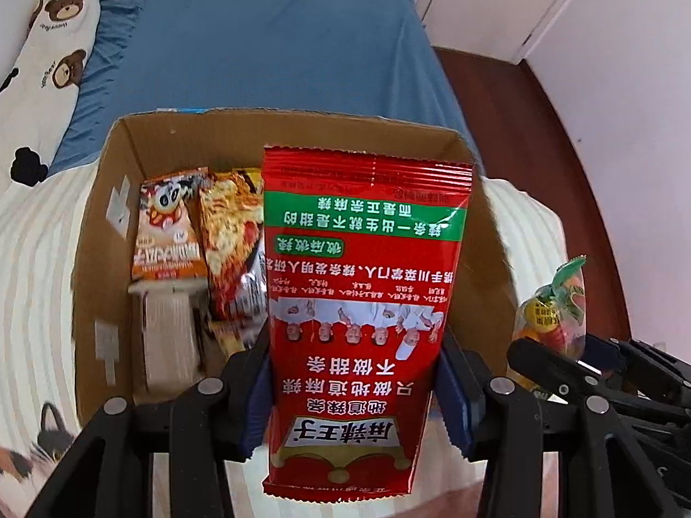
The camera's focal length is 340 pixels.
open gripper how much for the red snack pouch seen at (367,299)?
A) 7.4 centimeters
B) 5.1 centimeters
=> B) 5.1 centimeters
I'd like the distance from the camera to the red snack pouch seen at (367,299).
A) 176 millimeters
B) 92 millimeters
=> B) 92 millimeters
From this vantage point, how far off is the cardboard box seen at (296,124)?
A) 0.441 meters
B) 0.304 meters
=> B) 0.304 meters
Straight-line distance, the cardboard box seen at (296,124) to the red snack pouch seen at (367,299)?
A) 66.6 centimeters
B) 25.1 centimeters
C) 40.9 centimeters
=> B) 25.1 centimeters
